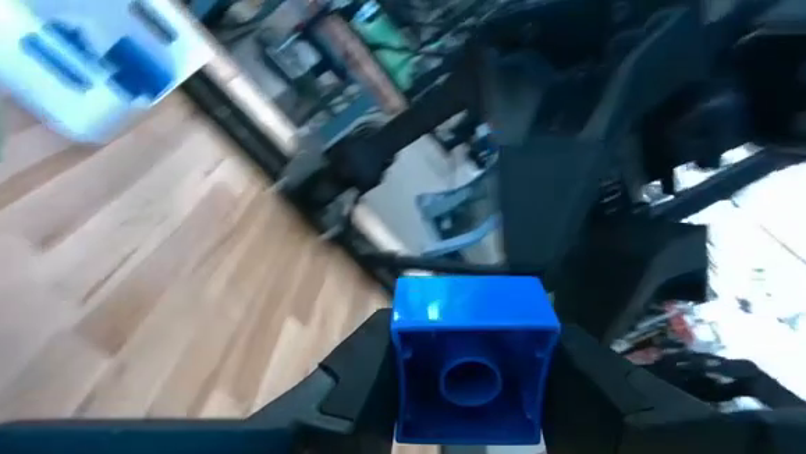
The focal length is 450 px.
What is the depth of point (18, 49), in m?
0.383
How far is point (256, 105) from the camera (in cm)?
75.3
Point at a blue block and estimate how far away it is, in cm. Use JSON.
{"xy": [472, 353], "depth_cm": 9.0}
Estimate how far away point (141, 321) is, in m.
0.398
